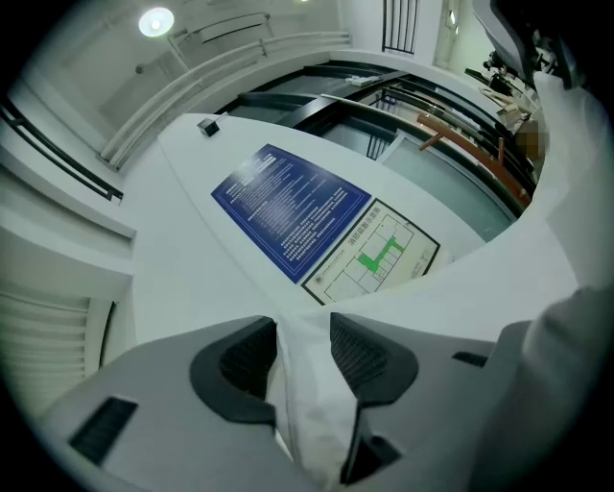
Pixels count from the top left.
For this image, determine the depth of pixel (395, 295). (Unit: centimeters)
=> Estimated at 27.5 cm.
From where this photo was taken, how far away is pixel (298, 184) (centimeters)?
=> It's about 40.5 cm away.
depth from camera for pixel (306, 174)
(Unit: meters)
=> 0.414 m.
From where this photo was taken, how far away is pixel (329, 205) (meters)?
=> Depth: 0.368 m.
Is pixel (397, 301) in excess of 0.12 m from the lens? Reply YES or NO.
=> YES.
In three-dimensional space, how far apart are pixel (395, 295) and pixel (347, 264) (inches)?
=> 5.0 in
